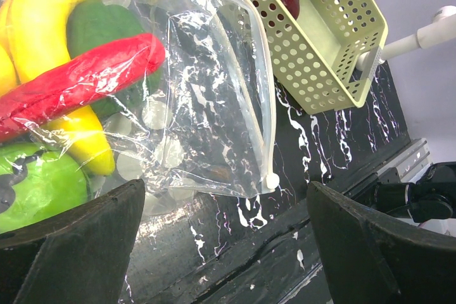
In the camera's view, should the gripper head left or right to get from the red chili near (109, 68) to the yellow banana near (37, 18)? left
Would denying that the yellow banana near (37, 18) is to the right of the red chili near (109, 68) be a mistake? no
In pixel coordinates with the origin at the top-left and y increasing downward, which has the larger y value: the red chili near (109, 68) or the yellow banana near (37, 18)? the red chili
